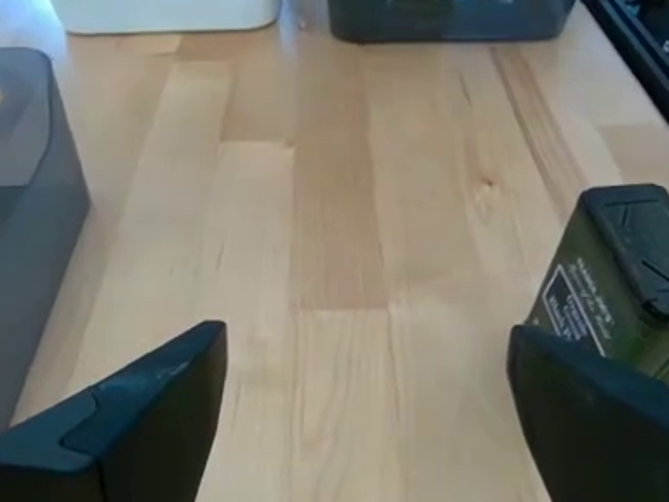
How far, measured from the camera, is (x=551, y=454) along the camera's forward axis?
0.301ft

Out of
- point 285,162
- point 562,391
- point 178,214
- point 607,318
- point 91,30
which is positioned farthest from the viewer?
point 91,30

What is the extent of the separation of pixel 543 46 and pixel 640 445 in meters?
0.429

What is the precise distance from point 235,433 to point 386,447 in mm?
61

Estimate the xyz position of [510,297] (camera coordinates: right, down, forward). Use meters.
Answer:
(0.084, 0.023, 0.275)

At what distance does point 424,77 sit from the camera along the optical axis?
409mm

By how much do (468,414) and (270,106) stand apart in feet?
0.801

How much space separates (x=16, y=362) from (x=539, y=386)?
0.717ft

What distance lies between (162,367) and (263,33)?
0.417 metres

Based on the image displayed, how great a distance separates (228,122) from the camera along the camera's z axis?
371 mm

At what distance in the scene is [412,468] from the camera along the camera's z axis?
0.219 meters

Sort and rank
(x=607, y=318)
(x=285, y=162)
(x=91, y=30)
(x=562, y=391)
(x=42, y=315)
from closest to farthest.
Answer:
(x=562, y=391), (x=607, y=318), (x=42, y=315), (x=285, y=162), (x=91, y=30)

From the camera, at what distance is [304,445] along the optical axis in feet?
0.737

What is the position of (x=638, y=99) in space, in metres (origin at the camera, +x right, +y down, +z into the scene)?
(0.205, -0.102, 0.388)

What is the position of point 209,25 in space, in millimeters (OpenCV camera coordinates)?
(-102, -182, 449)

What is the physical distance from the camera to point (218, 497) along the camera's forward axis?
0.691 ft

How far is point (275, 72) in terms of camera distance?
1.356ft

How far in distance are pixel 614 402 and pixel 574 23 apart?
0.467 metres

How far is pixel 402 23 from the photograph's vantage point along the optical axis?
43.1 cm

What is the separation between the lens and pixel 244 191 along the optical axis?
32.6 cm

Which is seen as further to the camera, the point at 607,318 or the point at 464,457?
the point at 464,457

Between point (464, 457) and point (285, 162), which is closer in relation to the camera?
point (464, 457)

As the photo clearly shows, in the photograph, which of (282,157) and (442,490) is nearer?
(442,490)
